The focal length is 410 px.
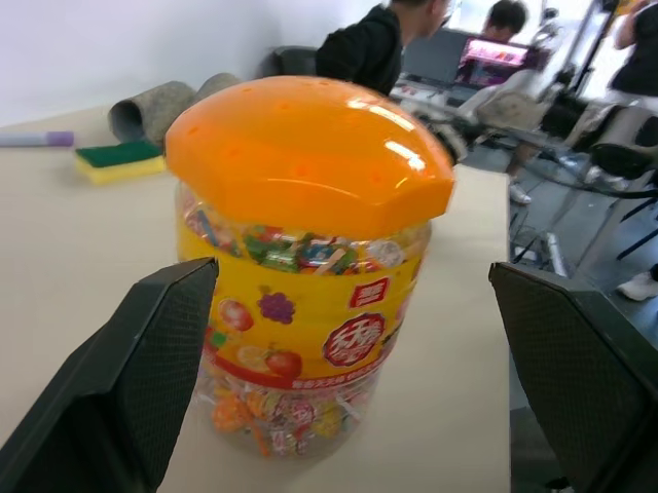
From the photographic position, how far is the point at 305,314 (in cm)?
15.9

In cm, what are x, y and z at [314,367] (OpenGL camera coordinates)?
(-0.5, -5.2, -17.6)

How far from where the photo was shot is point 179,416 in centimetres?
7.6

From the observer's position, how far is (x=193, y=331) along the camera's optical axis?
0.276 feet

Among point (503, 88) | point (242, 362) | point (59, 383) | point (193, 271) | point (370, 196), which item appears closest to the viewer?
point (59, 383)

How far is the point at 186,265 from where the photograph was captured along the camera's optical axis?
0.093 meters

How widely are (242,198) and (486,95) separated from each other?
401 millimetres

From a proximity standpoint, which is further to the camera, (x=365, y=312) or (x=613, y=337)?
(x=365, y=312)

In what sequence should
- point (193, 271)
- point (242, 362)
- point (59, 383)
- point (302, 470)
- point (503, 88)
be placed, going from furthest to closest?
point (503, 88) → point (302, 470) → point (242, 362) → point (193, 271) → point (59, 383)

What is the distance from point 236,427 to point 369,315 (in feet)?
0.384

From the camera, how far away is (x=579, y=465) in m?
0.069

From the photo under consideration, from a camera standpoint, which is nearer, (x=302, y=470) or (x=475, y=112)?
(x=302, y=470)

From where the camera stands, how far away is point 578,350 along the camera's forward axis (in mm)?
68

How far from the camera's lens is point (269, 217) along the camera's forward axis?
0.455 ft

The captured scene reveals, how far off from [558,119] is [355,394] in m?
0.368

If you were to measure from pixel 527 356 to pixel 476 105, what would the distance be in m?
0.427

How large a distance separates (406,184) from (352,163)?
0.065 feet

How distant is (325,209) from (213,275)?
47mm

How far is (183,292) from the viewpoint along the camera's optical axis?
3.11 inches

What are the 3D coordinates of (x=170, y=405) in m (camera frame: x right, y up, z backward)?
(-0.027, -0.028, -0.071)

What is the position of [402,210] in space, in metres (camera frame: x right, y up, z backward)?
(0.026, 0.013, -0.141)

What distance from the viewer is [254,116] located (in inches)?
5.77

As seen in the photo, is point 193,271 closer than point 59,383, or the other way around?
point 59,383
